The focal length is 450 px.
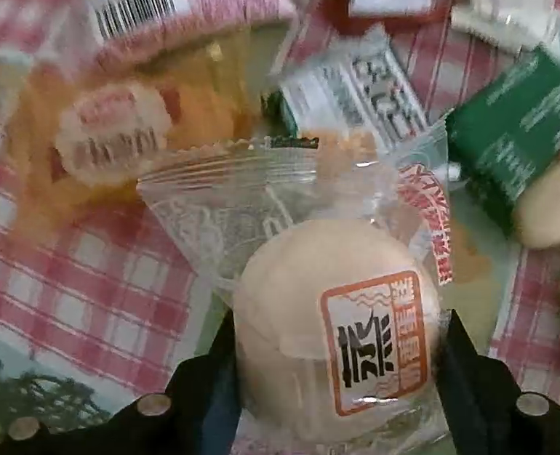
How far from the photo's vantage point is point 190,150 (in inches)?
5.51

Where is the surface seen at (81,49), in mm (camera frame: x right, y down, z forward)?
(-84, -71, 162)

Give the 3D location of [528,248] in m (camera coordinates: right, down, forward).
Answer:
(0.106, 0.010, 0.171)

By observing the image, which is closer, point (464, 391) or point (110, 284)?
point (464, 391)

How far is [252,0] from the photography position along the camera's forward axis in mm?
168

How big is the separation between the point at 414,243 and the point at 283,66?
113mm

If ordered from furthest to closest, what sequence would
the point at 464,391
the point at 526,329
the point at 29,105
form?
the point at 526,329
the point at 29,105
the point at 464,391

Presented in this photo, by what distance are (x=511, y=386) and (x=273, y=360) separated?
0.05 metres

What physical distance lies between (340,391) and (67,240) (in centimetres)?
13.3

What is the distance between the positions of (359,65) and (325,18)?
1.90 inches

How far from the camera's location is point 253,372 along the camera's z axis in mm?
99

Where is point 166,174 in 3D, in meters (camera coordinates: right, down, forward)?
(-0.036, -0.017, 0.139)

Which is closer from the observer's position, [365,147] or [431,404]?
[431,404]

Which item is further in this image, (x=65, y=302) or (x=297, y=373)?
(x=65, y=302)

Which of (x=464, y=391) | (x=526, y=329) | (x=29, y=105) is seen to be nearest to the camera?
(x=464, y=391)

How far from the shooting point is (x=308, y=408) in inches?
3.71

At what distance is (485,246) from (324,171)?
3.54 inches

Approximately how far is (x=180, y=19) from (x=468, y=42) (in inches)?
5.30

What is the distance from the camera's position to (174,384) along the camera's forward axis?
8.9 centimetres

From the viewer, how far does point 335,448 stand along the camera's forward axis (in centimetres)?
9.5

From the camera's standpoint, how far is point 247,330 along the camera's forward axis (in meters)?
0.10

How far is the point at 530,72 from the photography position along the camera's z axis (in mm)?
160

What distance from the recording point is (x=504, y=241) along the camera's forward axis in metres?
0.17
